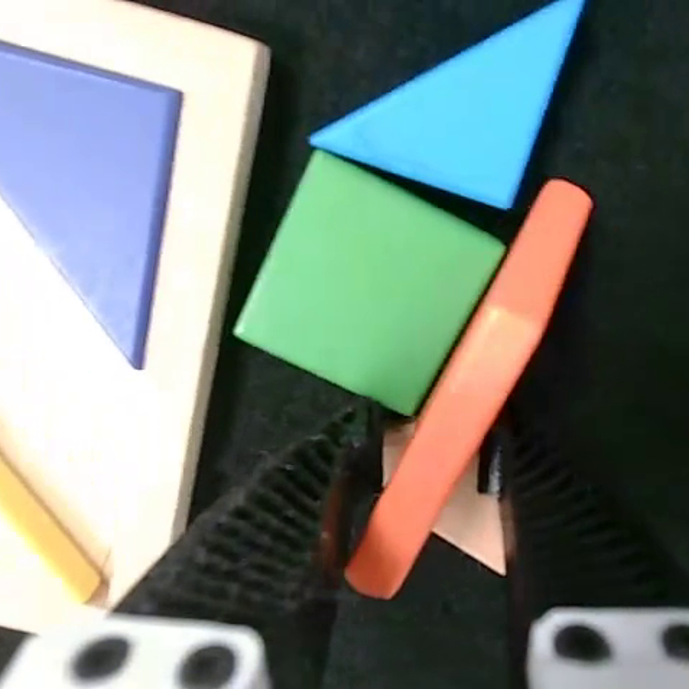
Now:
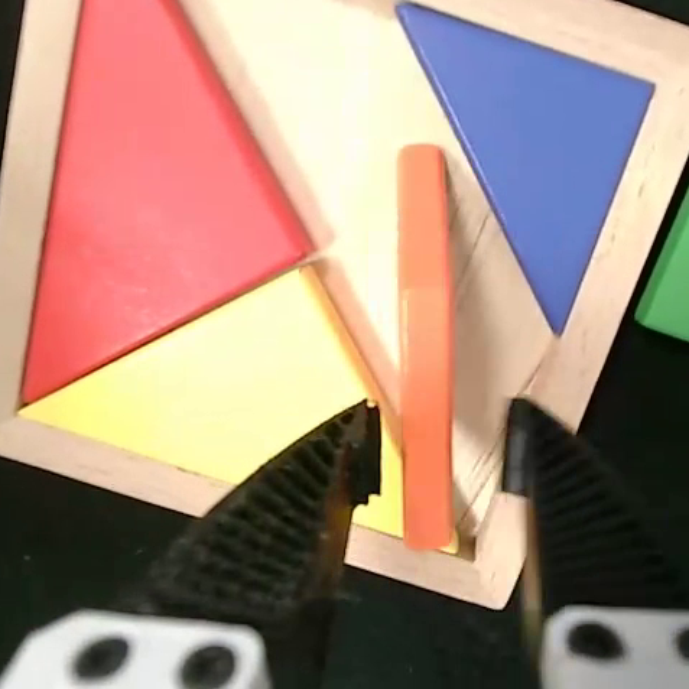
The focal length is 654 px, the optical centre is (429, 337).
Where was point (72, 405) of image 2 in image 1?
out of view
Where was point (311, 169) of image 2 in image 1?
out of view
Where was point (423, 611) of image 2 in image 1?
hidden
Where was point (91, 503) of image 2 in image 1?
out of view
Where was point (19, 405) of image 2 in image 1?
out of view
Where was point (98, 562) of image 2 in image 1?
out of view
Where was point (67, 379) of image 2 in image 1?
out of view
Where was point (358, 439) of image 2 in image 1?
on the gripper
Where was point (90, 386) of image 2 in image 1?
out of view
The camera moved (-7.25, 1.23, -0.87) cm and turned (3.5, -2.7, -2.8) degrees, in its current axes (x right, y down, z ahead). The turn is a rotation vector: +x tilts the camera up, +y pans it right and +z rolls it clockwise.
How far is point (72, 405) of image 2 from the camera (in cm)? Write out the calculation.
Same point in image 1: out of view, so can't triangulate
Estimated depth ≈ 14.3 cm
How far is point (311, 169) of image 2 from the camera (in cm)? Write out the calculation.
Same point in image 1: out of view, so can't triangulate
Estimated depth ≈ 13.2 cm
